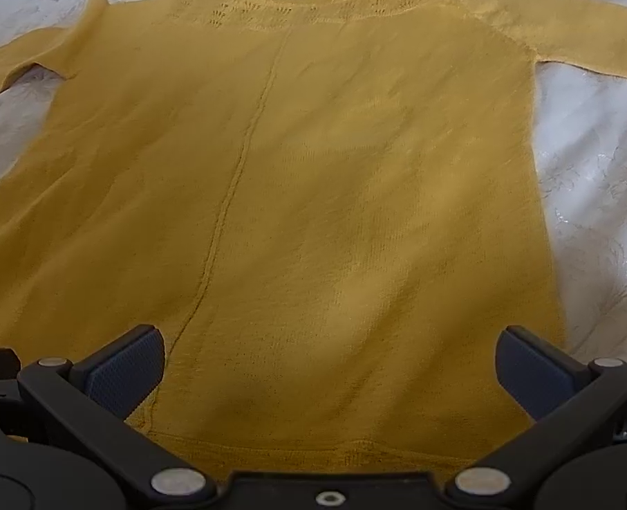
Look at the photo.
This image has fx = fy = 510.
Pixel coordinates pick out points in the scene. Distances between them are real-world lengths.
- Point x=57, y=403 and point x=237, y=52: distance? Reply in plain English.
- I'd say 40.1 centimeters.
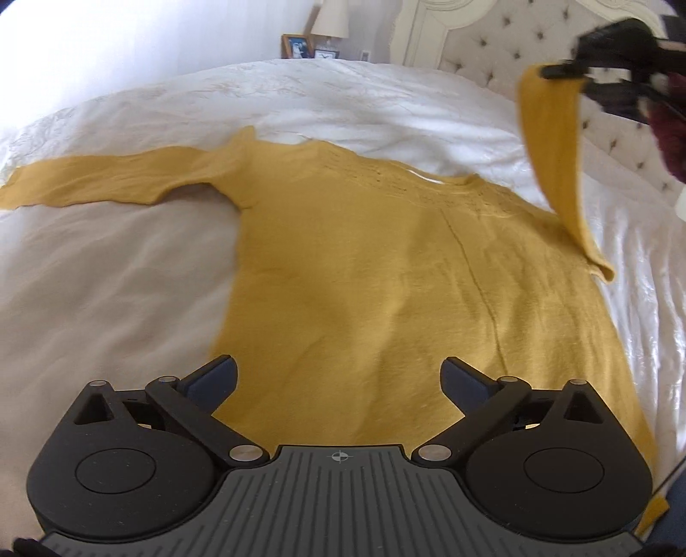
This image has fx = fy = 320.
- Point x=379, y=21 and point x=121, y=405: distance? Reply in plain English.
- I'd say 190.1 centimeters.
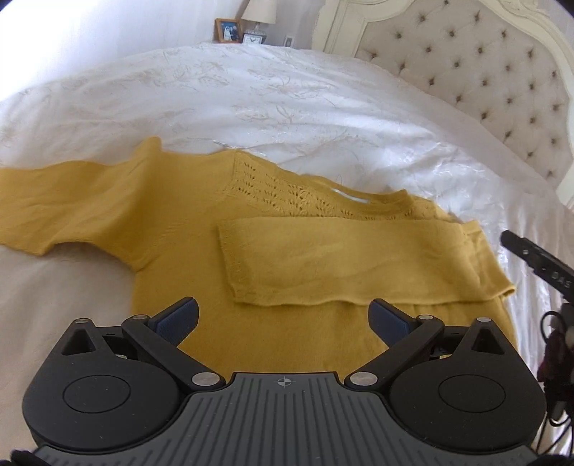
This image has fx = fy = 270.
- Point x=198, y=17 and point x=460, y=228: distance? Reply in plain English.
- I'd say 161.3 centimeters.
